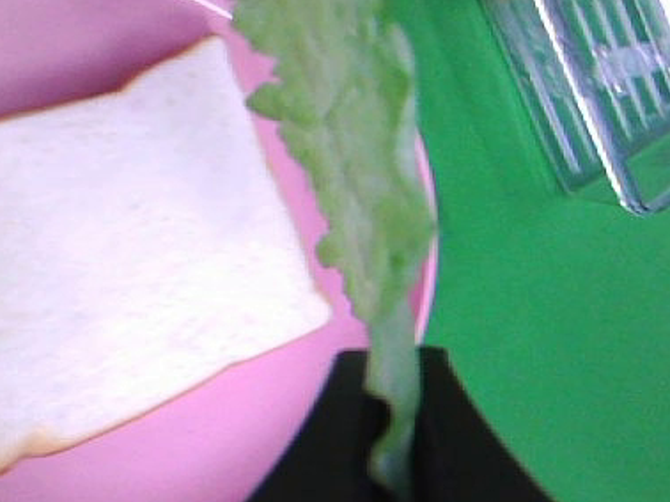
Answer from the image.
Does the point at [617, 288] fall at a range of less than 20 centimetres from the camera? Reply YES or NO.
NO.
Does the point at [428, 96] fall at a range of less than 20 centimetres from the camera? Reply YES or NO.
NO.
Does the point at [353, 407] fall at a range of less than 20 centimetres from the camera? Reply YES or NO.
YES.
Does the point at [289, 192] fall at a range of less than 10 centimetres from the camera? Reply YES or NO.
NO.
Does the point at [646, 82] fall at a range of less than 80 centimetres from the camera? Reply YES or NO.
YES.
